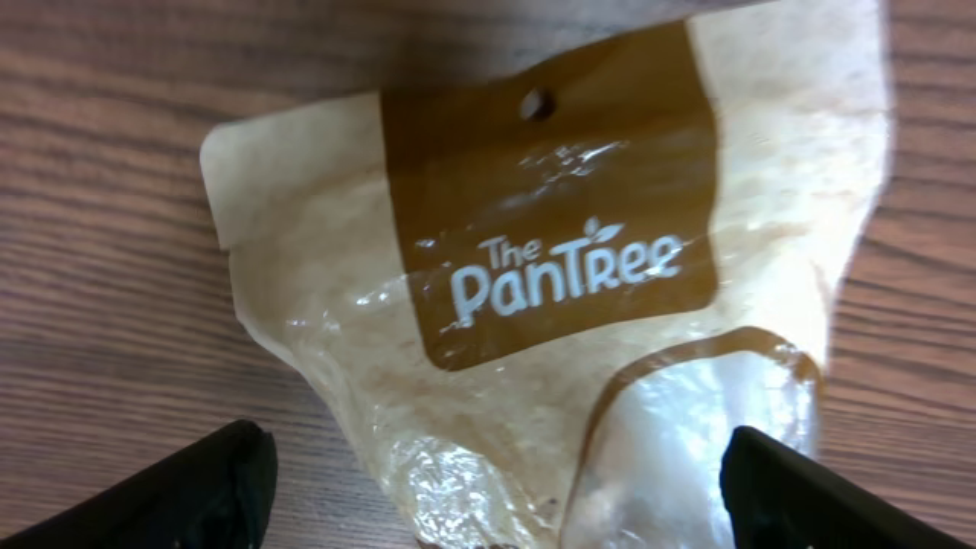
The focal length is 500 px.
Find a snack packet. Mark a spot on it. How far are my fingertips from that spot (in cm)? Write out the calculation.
Where the fingertips would meet: pixel (484, 451), depth ≈ 9.5 cm
Snack packet: pixel (540, 249), depth ≈ 11.7 cm
Forward = object depth - fingertip depth = 11.7 - 9.5 = 2.2 cm
Right of the fingertips ≈ 1.3 cm
Down from the fingertips ≈ -4.0 cm
Straight-line distance = √(forward² + right² + down²) = √(2.2² + 1.3² + (-4.0)²) = 4.7 cm
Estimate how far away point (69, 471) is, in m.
0.148
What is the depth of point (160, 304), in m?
0.129
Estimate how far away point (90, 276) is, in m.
0.125
